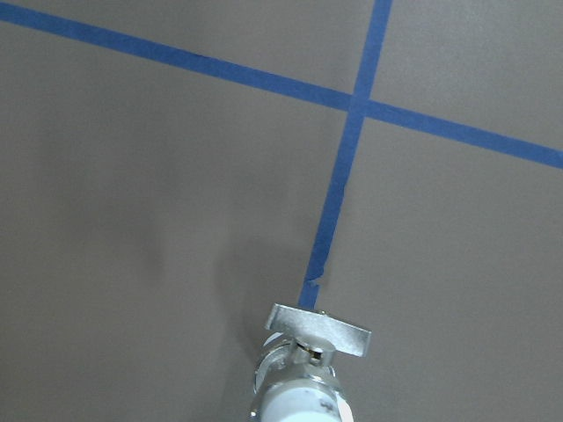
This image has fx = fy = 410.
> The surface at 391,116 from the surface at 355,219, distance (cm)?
6.4cm
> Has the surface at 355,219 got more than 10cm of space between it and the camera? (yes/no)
yes
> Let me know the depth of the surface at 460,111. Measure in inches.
9.5in
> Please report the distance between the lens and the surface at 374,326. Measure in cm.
24.4cm
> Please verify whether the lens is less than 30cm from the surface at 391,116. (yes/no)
yes
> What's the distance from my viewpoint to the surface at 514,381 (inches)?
9.8in
